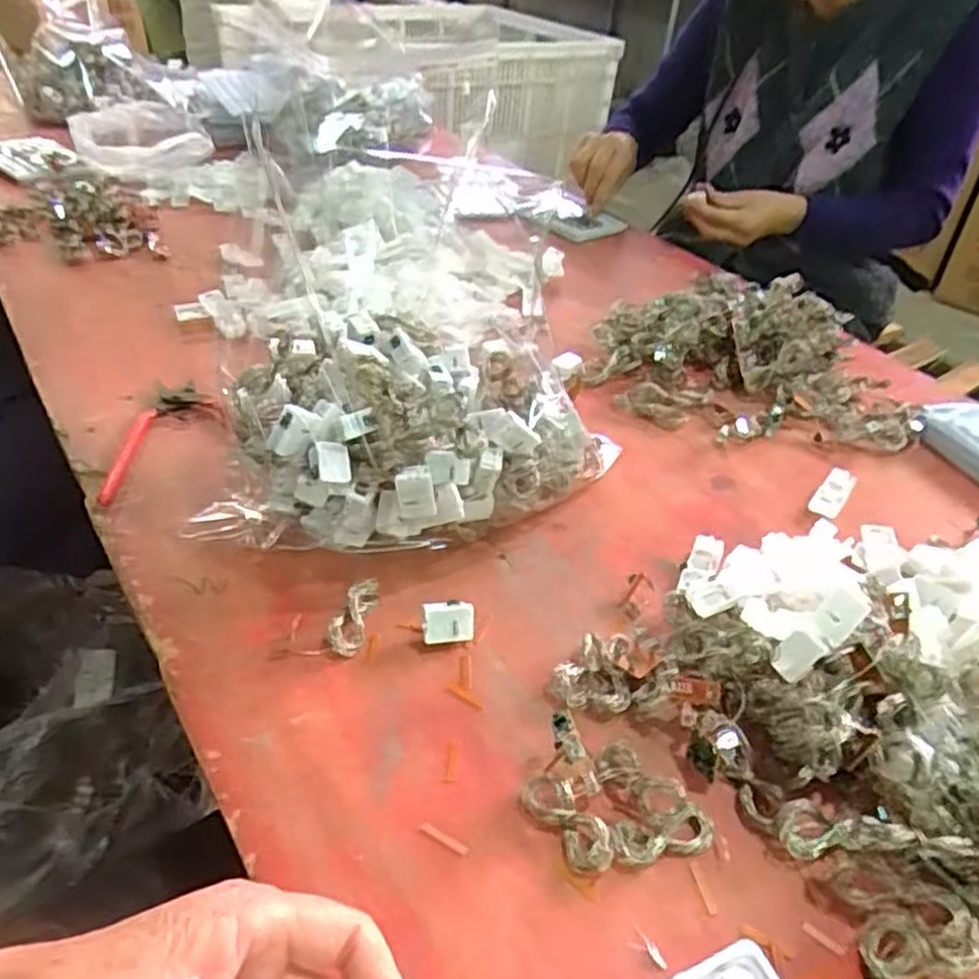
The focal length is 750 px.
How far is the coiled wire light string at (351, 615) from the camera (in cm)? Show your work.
Opposite edges: (366, 579), (340, 657)
Real span ≈ 4.5 cm
Span in the image = sqrt((366 - 340)^2 + (657 - 579)^2) = 82 px
Distance from the camera = focal length * real span / span in the image = 750 * 4.5 / 82 = 41.2 cm
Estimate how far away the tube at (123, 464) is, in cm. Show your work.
Opposite edges: (151, 407), (98, 506)
Real span ≈ 7.5 cm
Span in the image = sqrt((151 - 98)^2 + (506 - 407)^2) = 112 px
Distance from the camera = focal length * real span / span in the image = 750 * 7.5 / 112 = 50.2 cm
